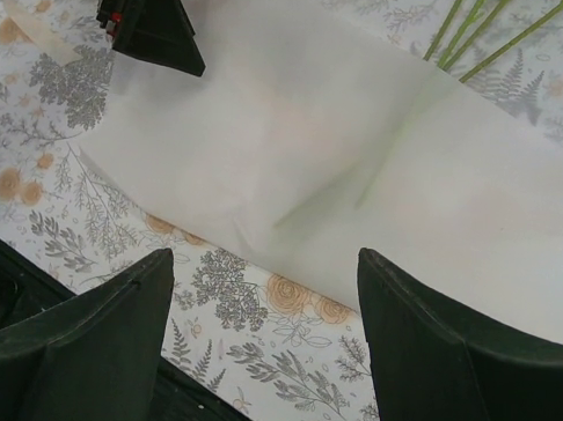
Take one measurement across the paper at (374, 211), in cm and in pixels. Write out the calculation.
Actual span ≈ 21.7 cm
Opposite edges: (333, 297), (440, 73)
Apparent span = √((440 - 333)² + (297 - 73)²) = 248 px
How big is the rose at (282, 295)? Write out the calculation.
Actual span ≈ 3.7 cm
Opposite edges: (266, 287), (305, 306)
Apparent span = √((305 - 266)² + (306 - 287)²) = 43 px
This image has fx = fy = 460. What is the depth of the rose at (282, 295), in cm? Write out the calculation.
Distance from the camera = focal length · actual span / apparent span = 460 · 3.7 / 43 = 39.6 cm
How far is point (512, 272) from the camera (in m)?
0.34
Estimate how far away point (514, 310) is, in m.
0.34
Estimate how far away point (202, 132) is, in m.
0.46
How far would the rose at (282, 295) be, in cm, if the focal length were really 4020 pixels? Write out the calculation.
Distance from the camera = focal length · actual span / apparent span = 4020 · 3.7 / 43 = 345.9 cm
